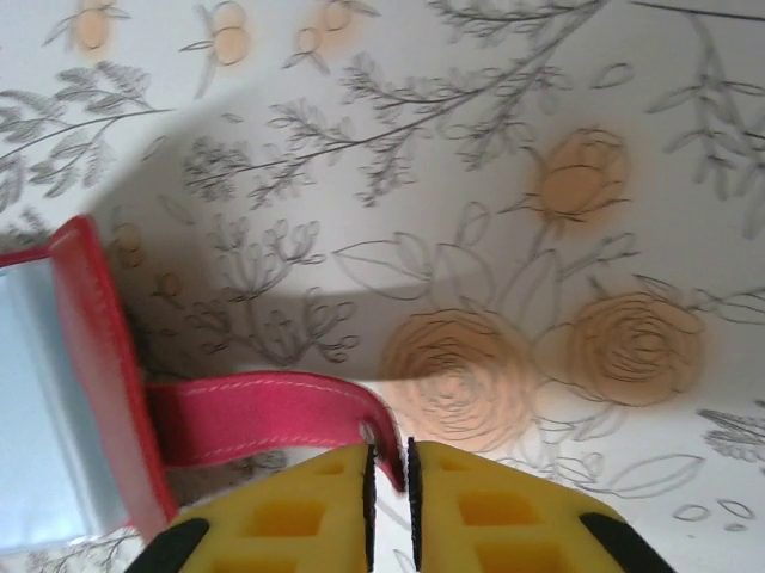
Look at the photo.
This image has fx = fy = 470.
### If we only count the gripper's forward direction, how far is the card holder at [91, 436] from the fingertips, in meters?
0.048 m

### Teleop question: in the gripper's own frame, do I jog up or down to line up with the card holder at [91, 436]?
down

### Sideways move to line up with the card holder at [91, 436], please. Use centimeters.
left: 9.7 cm

